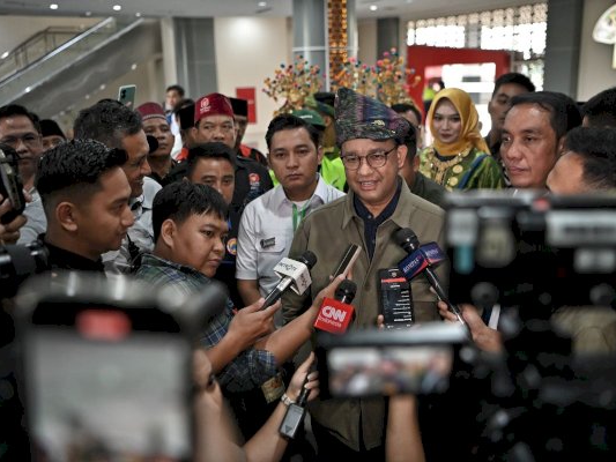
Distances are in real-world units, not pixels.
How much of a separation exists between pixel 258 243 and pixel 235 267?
180mm

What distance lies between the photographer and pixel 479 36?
11566 millimetres

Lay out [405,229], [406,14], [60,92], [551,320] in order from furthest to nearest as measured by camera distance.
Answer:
[406,14], [60,92], [405,229], [551,320]

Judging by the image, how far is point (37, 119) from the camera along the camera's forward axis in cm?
275

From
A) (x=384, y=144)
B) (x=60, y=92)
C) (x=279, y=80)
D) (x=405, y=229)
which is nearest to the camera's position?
(x=405, y=229)

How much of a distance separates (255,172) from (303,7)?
214 inches

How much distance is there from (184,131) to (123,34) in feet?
26.7

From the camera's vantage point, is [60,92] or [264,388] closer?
[264,388]

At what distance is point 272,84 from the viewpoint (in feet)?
14.0

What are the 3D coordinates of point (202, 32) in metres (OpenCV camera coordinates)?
(-1.99, -3.76, 10.67)

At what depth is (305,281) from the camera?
4.10 feet

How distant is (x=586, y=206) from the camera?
2.20 ft

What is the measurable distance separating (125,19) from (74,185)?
10408 millimetres

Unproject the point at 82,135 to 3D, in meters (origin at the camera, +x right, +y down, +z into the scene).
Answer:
(-0.78, -0.33, 1.94)

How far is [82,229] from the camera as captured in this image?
3.91 ft

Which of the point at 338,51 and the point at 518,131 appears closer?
the point at 518,131

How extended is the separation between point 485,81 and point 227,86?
196 inches

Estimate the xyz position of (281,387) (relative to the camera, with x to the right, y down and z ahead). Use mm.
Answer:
(-63, 373, 1342)

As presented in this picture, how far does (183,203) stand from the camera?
139cm

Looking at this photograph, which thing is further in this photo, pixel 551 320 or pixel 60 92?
pixel 60 92

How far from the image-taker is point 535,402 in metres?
0.75

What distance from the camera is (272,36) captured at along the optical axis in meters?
11.4

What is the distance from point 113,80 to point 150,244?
954 cm
